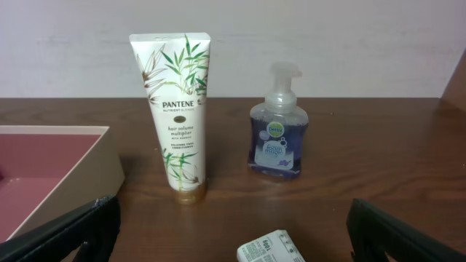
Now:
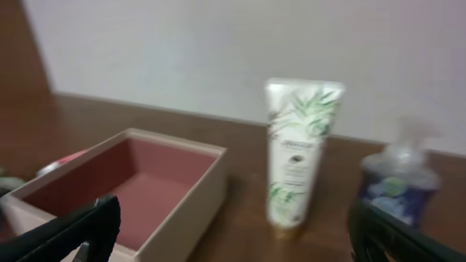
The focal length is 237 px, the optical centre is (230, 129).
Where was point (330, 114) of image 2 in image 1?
[202, 68]
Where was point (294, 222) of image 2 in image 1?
[194, 184]
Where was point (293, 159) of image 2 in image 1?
[175, 120]
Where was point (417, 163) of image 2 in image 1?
[289, 104]
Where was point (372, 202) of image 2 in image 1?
[262, 148]
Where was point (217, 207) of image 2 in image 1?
[113, 190]
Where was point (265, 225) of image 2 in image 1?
[169, 196]
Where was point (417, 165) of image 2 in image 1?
[290, 106]
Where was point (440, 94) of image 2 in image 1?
[309, 46]
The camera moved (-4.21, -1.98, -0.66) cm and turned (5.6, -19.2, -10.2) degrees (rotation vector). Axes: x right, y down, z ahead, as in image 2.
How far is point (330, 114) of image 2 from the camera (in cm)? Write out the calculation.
Same point in image 1: (202, 68)
Lens distortion: small
With the camera's turn undone = (202, 68) rotated by (-5.6, 19.2, 10.2) degrees = (291, 94)
Parallax in x = 291 - 330 = -39 px
Pixels from centre = 291 - 230 = 61 px
Depth = (focal length * move right - pixels from centre * move ahead) / parallax = (237 * (-4.21) - 61 * (-0.66)) / (-39) = (-997.77 - (-40.26)) / (-39) = -957.51 / (-39) = 24.6 cm
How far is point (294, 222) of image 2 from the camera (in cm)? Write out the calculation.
Same point in image 1: (194, 184)
Lens distortion: small
With the camera's turn undone = (194, 184) rotated by (-5.6, 19.2, 10.2) degrees = (262, 209)
Parallax in x = 262 - 294 = -32 px
Pixels from centre = 262 - 230 = 32 px
Depth = (focal length * move right - pixels from centre * move ahead) / parallax = (237 * (-4.21) - 32 * (-0.66)) / (-32) = (-997.77 - (-21.12)) / (-32) = -976.65 / (-32) = 30.5 cm
